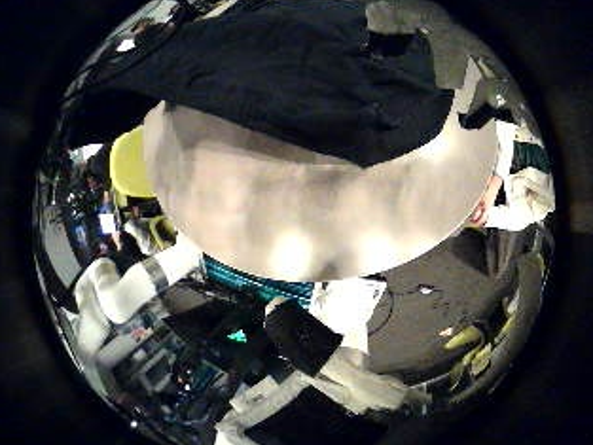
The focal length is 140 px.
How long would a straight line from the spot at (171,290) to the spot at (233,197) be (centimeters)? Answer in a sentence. I get 314.2 centimetres.
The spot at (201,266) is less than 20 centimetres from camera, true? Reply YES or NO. NO
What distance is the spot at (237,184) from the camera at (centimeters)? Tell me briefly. Depth: 20.4 centimetres.
